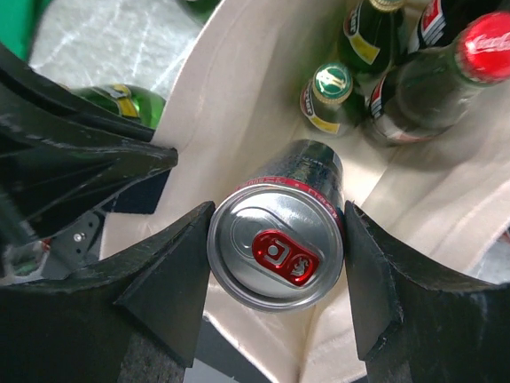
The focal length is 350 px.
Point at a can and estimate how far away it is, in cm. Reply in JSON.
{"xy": [275, 241], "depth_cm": 12.7}
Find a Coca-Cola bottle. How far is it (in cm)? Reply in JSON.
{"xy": [420, 99], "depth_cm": 20.8}
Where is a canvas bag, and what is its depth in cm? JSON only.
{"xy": [446, 194], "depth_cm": 23.8}
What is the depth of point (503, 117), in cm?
23.4
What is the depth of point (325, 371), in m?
0.189
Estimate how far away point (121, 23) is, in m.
0.454
